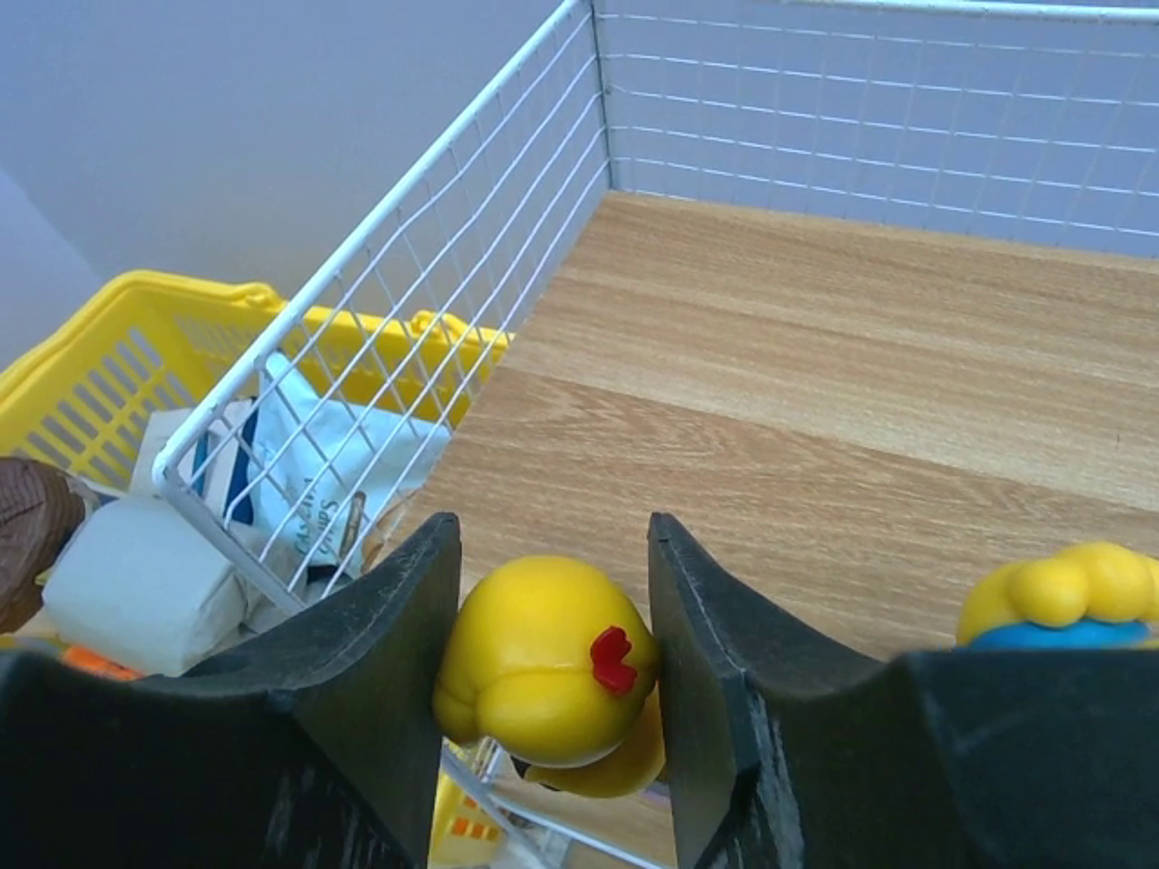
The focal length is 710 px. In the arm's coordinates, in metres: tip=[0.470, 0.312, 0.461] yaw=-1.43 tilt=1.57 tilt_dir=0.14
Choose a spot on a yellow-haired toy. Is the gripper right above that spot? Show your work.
Yellow-haired toy: at (549, 670)
Going straight down, the gripper lands at: (572, 588)
Offset right in the image ~ 0.003 m
Offset up in the image ~ -0.040 m
Image right, in the arm's axes = (cos(yaw), sin(yaw)) = (cos(-1.43), sin(-1.43)) = (0.140, -0.990)
Image up, in the arm's axes = (-sin(yaw), cos(yaw)) = (0.990, 0.140)
Move = offset right * image right + offset up * image up = 0.003 * (0.140, -0.990) + (-0.040) * (0.990, 0.140) = (-0.039, -0.009) m
New position = tip + move = (0.470, 0.312) + (-0.039, -0.009) = (0.431, 0.303) m
Length of the move = sqrt((-0.039)**2 + (-0.009)**2) = 0.040 m
Lined up (within 0.02 m)? 0.040 >= 0.02, so no
